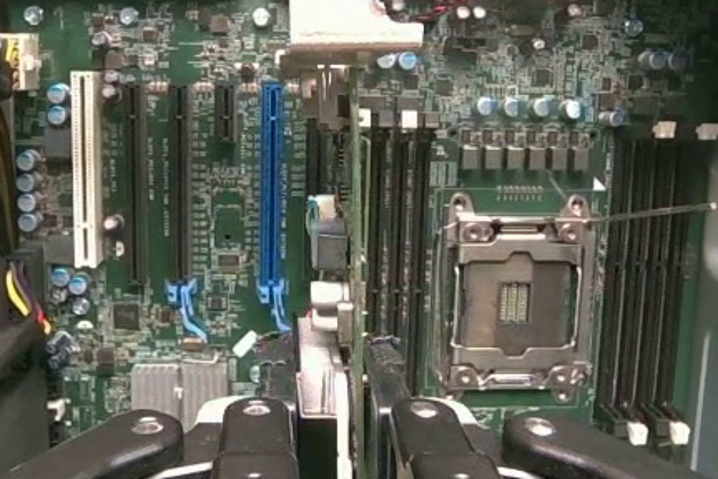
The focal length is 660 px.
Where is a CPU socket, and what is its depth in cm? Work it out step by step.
Location: (514, 281)
Edge pixels: (511, 388), (517, 215)
Size in pixels = sqrt((517 - 511)**2 + (388 - 215)**2) = 173 px
Physical size ~ 8.3 cm
Distance from the camera = focal length * physical size / size in pixels = 660 * 8.3 / 173 = 31.7 cm
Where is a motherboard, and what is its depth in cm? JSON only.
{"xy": [196, 193], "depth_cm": 29.8}
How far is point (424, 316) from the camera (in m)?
0.307
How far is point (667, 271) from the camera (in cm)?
31.0
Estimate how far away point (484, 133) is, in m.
0.300
